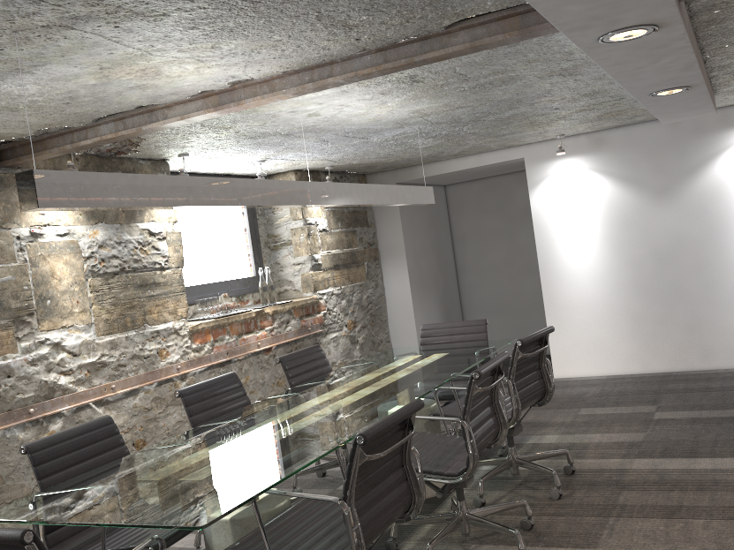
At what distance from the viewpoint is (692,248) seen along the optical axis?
653 cm

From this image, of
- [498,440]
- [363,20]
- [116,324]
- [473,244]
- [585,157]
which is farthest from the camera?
[473,244]

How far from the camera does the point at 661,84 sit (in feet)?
12.9

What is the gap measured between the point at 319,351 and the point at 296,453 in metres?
2.23

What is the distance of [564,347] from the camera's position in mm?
7071

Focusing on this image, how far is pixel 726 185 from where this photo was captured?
637cm

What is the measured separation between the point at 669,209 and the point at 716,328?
1066 mm

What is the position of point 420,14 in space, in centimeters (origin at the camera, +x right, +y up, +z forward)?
(18, 89, 266)

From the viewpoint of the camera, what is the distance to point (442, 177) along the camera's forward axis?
7890 mm

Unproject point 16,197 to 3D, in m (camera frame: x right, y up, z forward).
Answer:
(-1.80, 0.40, 4.03)

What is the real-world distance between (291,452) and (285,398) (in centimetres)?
114

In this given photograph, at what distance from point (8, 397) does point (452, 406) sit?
2.27 m

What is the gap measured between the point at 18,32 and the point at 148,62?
1.81 ft

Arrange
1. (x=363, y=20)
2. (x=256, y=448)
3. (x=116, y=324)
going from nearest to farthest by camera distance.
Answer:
1. (x=363, y=20)
2. (x=256, y=448)
3. (x=116, y=324)

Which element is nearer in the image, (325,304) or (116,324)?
(116,324)

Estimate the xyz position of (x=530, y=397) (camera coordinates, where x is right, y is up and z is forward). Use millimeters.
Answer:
(866, -650, 4146)

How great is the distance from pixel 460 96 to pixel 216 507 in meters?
2.78

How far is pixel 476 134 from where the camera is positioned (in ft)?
19.5

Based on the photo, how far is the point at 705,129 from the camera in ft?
21.0

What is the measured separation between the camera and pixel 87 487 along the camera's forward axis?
2.69 m

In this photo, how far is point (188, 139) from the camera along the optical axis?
4.45 m

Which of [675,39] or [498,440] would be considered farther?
[498,440]

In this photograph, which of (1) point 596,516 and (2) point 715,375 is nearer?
(1) point 596,516
